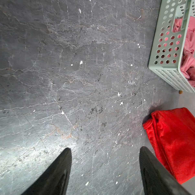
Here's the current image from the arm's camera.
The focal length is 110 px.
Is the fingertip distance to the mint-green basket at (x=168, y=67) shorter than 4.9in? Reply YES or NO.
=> NO
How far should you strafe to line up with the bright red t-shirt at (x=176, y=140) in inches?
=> Right by 8.5in
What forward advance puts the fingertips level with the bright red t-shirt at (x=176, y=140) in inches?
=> 6.7in
